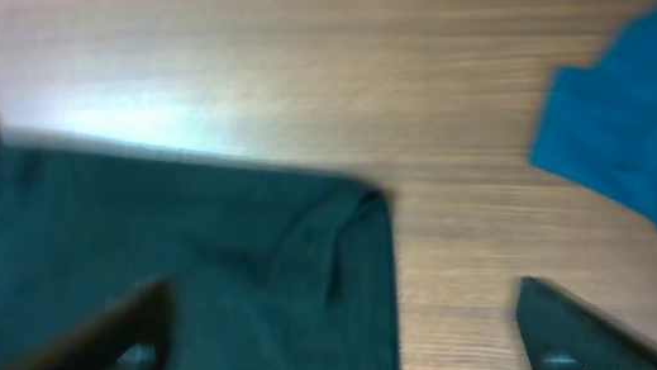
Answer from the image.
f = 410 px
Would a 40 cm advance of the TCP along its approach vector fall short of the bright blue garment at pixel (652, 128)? no
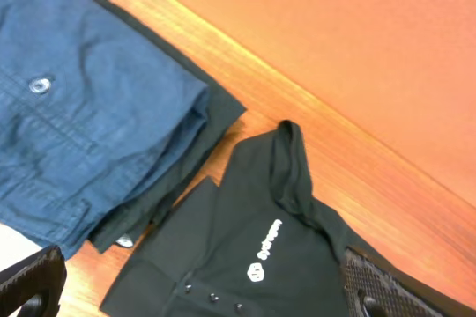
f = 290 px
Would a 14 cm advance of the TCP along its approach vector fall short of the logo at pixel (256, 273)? yes
